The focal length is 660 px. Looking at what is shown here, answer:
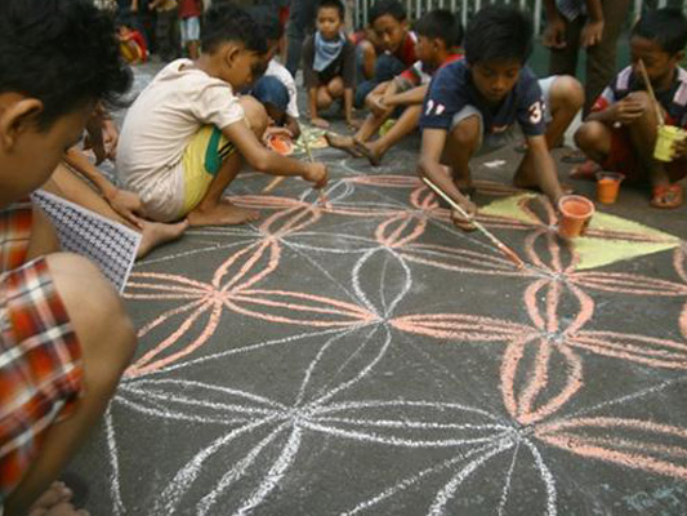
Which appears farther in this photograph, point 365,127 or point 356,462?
point 365,127

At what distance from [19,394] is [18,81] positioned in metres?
0.46

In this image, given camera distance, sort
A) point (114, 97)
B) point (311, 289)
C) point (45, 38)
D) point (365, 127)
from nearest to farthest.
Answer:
point (45, 38) → point (114, 97) → point (311, 289) → point (365, 127)

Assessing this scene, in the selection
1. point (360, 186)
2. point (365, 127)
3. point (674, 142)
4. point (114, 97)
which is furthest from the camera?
point (365, 127)

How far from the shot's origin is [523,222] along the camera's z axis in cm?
281

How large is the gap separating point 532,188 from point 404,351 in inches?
67.0

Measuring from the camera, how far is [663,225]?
276 cm

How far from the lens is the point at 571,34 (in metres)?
3.70

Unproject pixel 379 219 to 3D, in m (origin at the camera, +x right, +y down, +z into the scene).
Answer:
(0.16, -0.17, 2.89)

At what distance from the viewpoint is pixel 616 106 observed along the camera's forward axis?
115 inches

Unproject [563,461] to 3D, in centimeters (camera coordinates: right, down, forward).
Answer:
(47, 43, 141)

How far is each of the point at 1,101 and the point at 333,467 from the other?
37.1 inches

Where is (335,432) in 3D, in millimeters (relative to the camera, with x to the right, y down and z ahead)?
(-18, 401, 1508)

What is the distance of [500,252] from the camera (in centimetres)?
252

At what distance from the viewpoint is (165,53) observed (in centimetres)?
997

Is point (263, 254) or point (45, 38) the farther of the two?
point (263, 254)

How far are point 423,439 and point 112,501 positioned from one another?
2.21 ft

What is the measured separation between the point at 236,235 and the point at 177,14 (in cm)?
837

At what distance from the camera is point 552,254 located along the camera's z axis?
2481 mm

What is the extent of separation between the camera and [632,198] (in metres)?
3.09

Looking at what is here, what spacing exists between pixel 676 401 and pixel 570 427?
0.30 meters

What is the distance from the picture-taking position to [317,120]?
498 centimetres
